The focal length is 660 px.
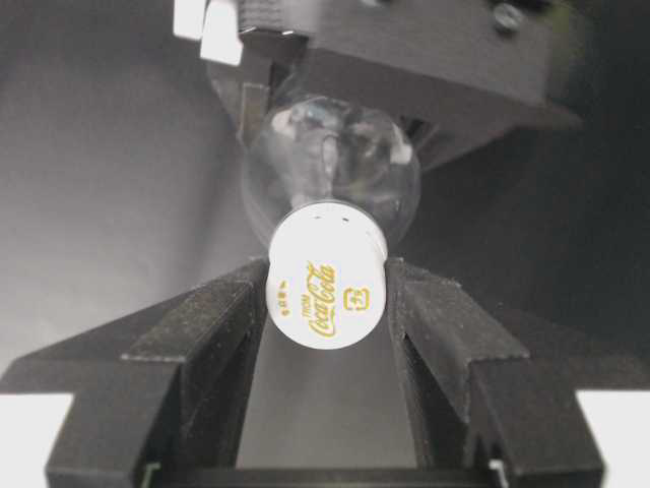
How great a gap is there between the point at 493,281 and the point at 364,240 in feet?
0.69

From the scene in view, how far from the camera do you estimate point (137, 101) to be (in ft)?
1.07

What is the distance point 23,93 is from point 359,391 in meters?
0.24

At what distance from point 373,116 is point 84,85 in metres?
0.17

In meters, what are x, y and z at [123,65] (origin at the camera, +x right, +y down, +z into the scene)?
(-0.096, -0.091, 0.320)

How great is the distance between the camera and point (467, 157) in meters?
0.34

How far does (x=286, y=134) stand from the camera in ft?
0.71

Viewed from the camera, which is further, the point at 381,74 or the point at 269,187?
the point at 269,187

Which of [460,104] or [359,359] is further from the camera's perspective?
[359,359]

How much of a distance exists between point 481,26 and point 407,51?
0.02 m

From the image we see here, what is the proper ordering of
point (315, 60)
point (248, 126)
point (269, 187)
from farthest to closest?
point (248, 126) → point (269, 187) → point (315, 60)

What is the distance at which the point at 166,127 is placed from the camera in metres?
0.33

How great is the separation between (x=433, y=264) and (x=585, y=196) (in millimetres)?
87

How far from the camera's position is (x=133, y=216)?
13.66 inches

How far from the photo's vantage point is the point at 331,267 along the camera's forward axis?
168 mm

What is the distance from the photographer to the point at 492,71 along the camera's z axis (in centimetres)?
15.6

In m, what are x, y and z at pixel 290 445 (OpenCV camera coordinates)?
(-0.018, 0.117, 0.400)

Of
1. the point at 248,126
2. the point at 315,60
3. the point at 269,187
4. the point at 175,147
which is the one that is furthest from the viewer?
the point at 175,147

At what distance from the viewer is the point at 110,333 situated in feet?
0.33

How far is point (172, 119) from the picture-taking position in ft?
1.08

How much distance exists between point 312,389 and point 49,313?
155 millimetres

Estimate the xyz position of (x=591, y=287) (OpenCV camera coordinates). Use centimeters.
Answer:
(15.1, 1.9, 36.8)

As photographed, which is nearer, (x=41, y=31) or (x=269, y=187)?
(x=269, y=187)
